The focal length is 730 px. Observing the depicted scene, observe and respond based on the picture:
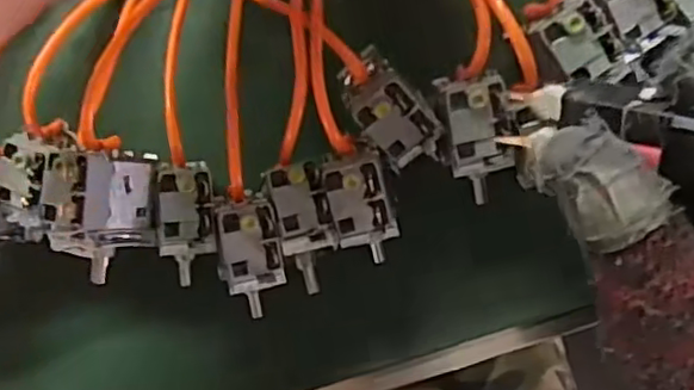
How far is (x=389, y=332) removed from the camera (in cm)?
34.7

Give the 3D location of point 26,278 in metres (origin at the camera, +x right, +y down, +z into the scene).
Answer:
(-0.166, 0.043, 0.354)

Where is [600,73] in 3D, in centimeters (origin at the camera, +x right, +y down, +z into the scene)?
(9.8, -4.7, 31.3)

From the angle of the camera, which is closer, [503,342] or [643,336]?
[643,336]

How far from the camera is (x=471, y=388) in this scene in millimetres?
418

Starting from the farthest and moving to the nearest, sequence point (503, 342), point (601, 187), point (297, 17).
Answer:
point (503, 342) → point (297, 17) → point (601, 187)

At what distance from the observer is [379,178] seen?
0.30m

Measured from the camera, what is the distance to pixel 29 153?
30.5cm

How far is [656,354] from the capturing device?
0.840ft

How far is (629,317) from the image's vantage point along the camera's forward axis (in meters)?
0.26

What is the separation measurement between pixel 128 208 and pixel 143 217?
11 millimetres

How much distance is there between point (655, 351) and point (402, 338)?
0.390 feet

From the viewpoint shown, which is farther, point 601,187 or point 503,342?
point 503,342

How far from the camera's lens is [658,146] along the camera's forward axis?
25.4cm

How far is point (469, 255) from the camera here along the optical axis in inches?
14.22

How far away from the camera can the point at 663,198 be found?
244 millimetres

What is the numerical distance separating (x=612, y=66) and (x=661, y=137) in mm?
69

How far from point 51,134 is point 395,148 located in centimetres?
15.3

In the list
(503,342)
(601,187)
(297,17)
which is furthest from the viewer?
(503,342)

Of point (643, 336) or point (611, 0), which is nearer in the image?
point (643, 336)

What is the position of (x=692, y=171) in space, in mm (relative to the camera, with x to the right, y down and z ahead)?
(105, -6, 247)

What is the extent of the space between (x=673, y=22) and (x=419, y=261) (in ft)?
0.46
